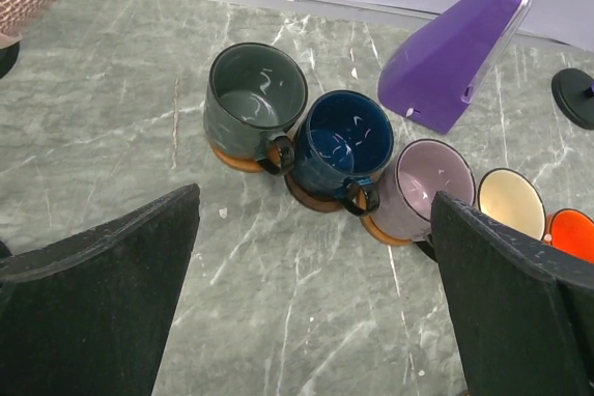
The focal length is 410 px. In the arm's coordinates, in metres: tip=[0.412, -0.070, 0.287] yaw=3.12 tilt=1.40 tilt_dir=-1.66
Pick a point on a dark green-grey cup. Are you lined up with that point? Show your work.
Dark green-grey cup: pixel (256, 85)
Going straight down, the gripper lands at: (220, 300)
Offset right in the image ≈ 0.002 m
Offset up in the image ≈ 0.205 m
Image right, in the arm's axes = (cos(yaw), sin(yaw)) = (cos(3.12), sin(3.12)) = (-1.000, 0.022)
Image up, in the arm's axes = (-sin(yaw), cos(yaw)) = (-0.022, -1.000)
Move = offset right × image right + offset up × image up = 0.002 × (-1.000, 0.022) + 0.205 × (-0.022, -1.000) = (-0.007, -0.205) m
New position = tip + move = (0.412, -0.070) + (-0.007, -0.205) = (0.405, -0.275) m
Distance to move = √((-0.007)² + (-0.205)²) = 0.205 m
Lined up (within 0.02 m)? 0.205 ≥ 0.02, so no
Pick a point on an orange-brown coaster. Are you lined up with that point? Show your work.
Orange-brown coaster: pixel (318, 204)
Going straight down, the gripper lands at: (220, 300)
Offset right in the image ≈ 0.089 m
Offset up in the image ≈ 0.102 m
Image right, in the arm's axes = (cos(yaw), sin(yaw)) = (cos(3.12), sin(3.12)) = (-1.000, 0.022)
Image up, in the arm's axes = (-sin(yaw), cos(yaw)) = (-0.022, -1.000)
Move = offset right × image right + offset up × image up = 0.089 × (-1.000, 0.022) + 0.102 × (-0.022, -1.000) = (-0.091, -0.100) m
New position = tip + move = (0.412, -0.070) + (-0.091, -0.100) = (0.321, -0.170) m
Distance to move = √((-0.091)² + (-0.100)²) = 0.135 m
Lined up (within 0.02 m)? 0.135 ≥ 0.02, so no
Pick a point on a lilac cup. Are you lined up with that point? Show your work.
Lilac cup: pixel (429, 167)
Going straight down, the gripper lands at: (220, 300)
Offset right in the image ≈ 0.195 m
Offset up in the image ≈ 0.140 m
Image right, in the arm's axes = (cos(yaw), sin(yaw)) = (cos(3.12), sin(3.12)) = (-1.000, 0.022)
Image up, in the arm's axes = (-sin(yaw), cos(yaw)) = (-0.022, -1.000)
Move = offset right × image right + offset up × image up = 0.195 × (-1.000, 0.022) + 0.140 × (-0.022, -1.000) = (-0.198, -0.136) m
New position = tip + move = (0.412, -0.070) + (-0.198, -0.136) = (0.214, -0.206) m
Distance to move = √((-0.198)² + (-0.136)²) = 0.240 m
Lined up (within 0.02 m)? 0.240 ≥ 0.02, so no
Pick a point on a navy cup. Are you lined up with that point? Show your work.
Navy cup: pixel (344, 142)
Going straight down, the gripper lands at: (220, 300)
Offset right in the image ≈ 0.106 m
Offset up in the image ≈ 0.167 m
Image right, in the arm's axes = (cos(yaw), sin(yaw)) = (cos(3.12), sin(3.12)) = (-1.000, 0.022)
Image up, in the arm's axes = (-sin(yaw), cos(yaw)) = (-0.022, -1.000)
Move = offset right × image right + offset up × image up = 0.106 × (-1.000, 0.022) + 0.167 × (-0.022, -1.000) = (-0.110, -0.165) m
New position = tip + move = (0.412, -0.070) + (-0.110, -0.165) = (0.302, -0.235) m
Distance to move = √((-0.110)² + (-0.165)²) = 0.198 m
Lined up (within 0.02 m)? 0.198 ≥ 0.02, so no
